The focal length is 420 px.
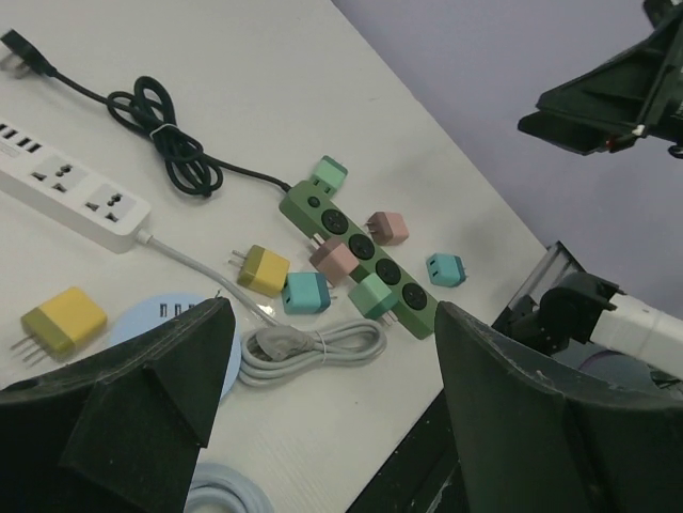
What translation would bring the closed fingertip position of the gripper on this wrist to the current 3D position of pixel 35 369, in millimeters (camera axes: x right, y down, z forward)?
(-235, 67, 168)

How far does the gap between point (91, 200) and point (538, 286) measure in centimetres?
66.2

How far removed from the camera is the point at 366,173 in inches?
24.88

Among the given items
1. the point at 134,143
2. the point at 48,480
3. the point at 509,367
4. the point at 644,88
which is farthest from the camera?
the point at 134,143

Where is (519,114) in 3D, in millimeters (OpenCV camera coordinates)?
(316, -265, 757)

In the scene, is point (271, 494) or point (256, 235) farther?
point (256, 235)

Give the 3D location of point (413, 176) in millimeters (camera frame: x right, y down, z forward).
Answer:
(111, -137, 687)

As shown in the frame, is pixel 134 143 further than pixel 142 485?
Yes

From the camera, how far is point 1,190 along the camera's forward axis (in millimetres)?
366

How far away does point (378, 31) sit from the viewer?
0.85 metres

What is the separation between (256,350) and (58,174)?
0.777 ft

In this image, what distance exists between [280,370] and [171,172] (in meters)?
0.24

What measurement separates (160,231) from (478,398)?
39.8 cm

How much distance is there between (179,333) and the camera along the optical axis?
106 millimetres

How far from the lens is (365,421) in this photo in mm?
434

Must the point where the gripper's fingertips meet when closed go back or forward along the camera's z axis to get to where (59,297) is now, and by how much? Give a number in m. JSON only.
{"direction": "forward", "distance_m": 0.177}

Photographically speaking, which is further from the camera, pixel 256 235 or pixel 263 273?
pixel 256 235

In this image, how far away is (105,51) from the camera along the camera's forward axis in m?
0.50

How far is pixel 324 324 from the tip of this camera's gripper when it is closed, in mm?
323

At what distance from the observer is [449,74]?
0.80m

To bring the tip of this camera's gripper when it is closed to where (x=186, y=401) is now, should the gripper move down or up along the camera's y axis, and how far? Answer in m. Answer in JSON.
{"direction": "down", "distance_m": 0.020}

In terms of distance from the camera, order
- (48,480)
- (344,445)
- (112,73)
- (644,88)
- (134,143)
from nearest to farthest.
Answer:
(48,480), (644,88), (344,445), (134,143), (112,73)

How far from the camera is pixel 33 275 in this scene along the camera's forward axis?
34.8cm

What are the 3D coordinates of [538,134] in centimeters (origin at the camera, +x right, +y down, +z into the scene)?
(20.8, -13.6, 44.8)

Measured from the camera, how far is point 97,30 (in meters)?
0.51

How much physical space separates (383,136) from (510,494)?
2.215ft

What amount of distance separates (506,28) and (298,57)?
0.36 metres
